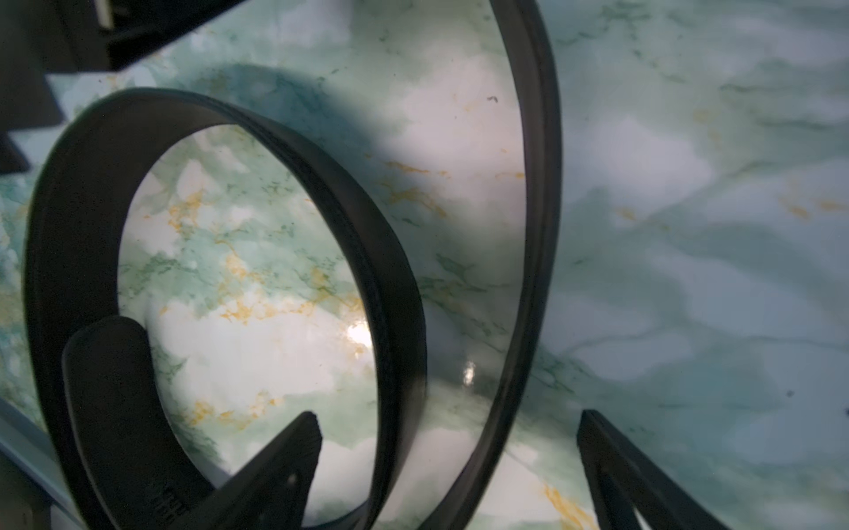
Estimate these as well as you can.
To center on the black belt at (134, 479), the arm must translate left.
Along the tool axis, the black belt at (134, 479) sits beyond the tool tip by 1.1 inches.
